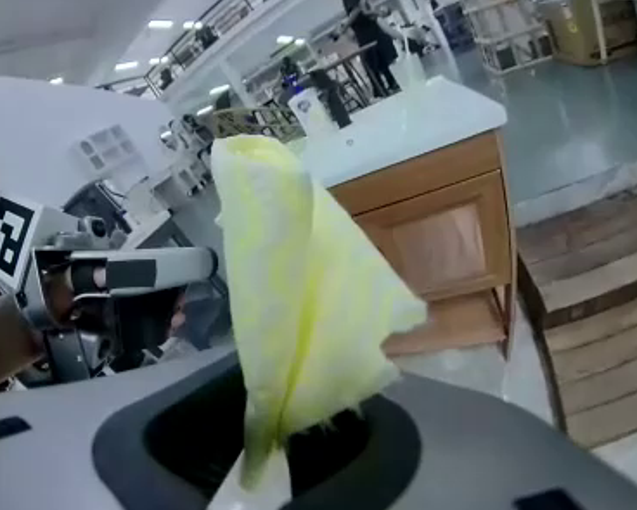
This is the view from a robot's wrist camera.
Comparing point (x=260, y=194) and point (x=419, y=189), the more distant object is point (x=419, y=189).
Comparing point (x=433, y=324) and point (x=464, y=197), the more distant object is point (x=433, y=324).
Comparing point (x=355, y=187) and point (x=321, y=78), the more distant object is point (x=321, y=78).
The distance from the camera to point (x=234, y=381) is 8 centimeters.
